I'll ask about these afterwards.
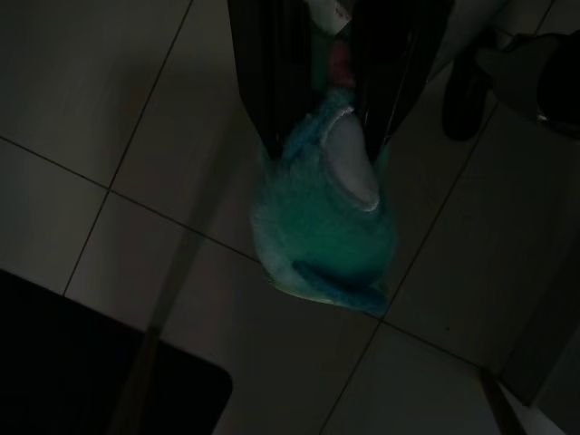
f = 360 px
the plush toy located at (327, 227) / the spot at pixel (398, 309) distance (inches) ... 30.2
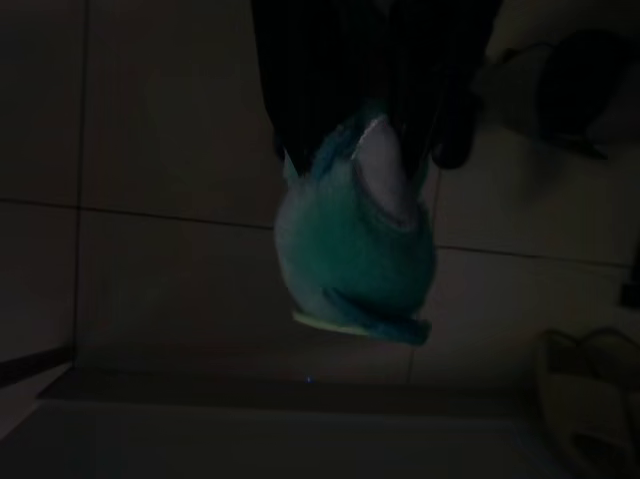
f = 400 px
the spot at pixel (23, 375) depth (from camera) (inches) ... 24.7
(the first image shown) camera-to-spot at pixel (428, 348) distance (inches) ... 31.6
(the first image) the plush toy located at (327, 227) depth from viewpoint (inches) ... 3.1
